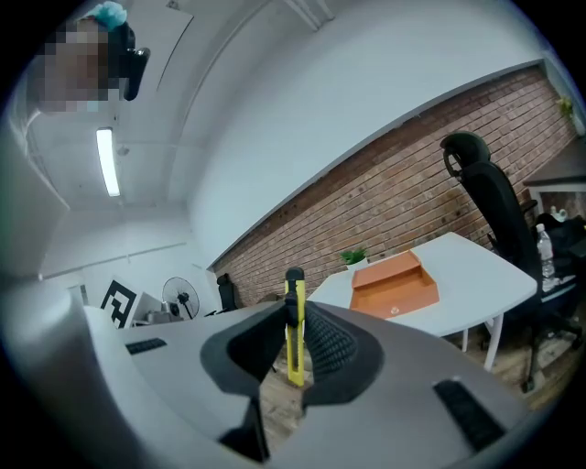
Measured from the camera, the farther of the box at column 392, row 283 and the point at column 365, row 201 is the point at column 365, row 201.
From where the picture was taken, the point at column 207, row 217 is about 209.0 cm away.
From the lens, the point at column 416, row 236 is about 71.2 cm away.
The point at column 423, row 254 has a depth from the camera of 50.5 cm.
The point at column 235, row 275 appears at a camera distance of 209.4 cm.
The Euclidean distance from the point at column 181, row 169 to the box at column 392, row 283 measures 317.7 cm.
